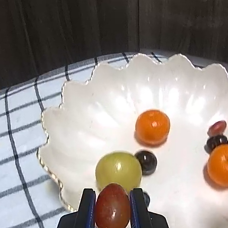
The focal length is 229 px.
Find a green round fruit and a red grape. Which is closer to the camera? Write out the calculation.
Green round fruit: at (117, 169), depth ≈ 21.7 cm
Red grape: at (112, 210), depth ≈ 10.9 cm
Comparison: 10.9 < 21.7
Closer to the camera: red grape
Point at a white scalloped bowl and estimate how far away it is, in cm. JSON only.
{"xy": [163, 92], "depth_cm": 33.6}
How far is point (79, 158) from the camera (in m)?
0.27
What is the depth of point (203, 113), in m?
0.31
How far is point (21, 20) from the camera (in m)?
0.64
